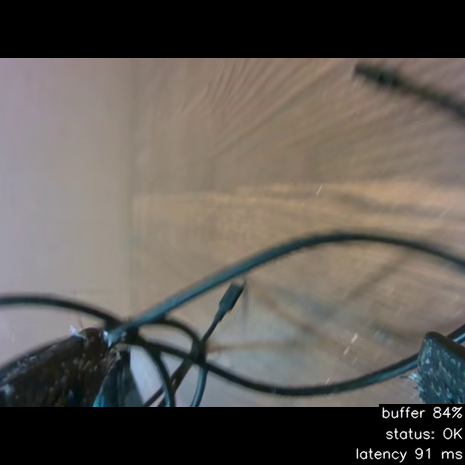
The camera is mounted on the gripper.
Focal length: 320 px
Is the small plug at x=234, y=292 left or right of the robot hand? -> Left
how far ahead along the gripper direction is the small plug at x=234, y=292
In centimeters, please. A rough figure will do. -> 17 centimetres
